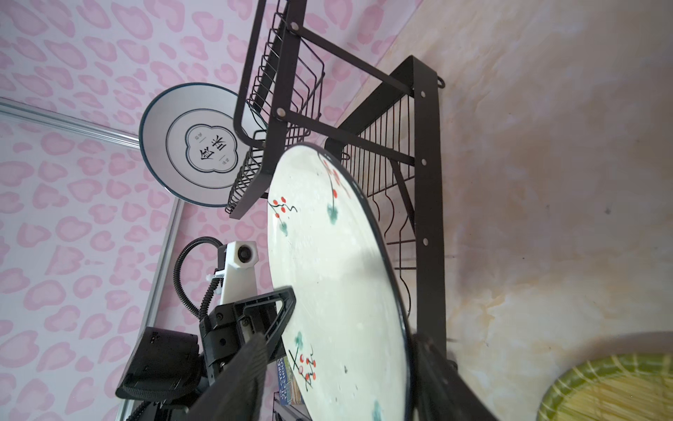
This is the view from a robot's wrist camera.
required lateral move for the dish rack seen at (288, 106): Left
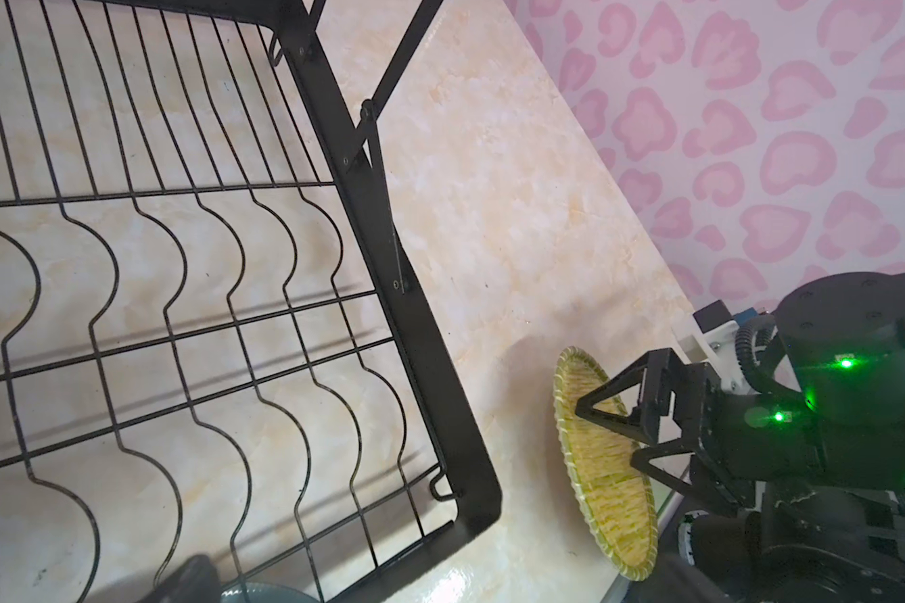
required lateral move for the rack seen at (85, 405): Left
